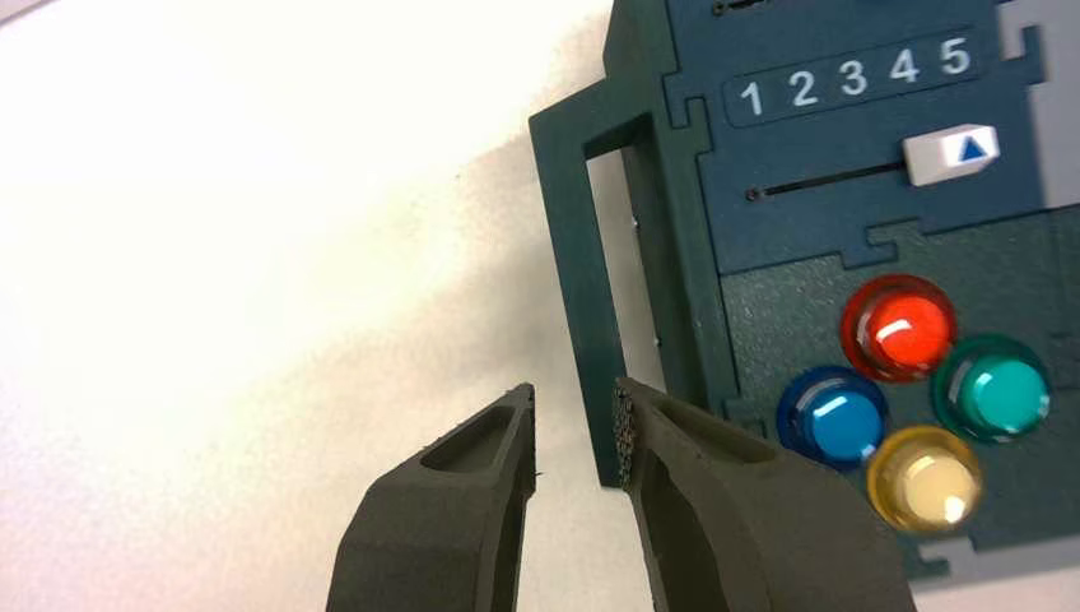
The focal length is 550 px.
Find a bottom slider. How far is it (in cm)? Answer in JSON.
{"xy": [950, 153], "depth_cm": 15.0}
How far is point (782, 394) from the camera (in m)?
0.17
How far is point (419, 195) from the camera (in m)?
0.26
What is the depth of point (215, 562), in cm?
27.0
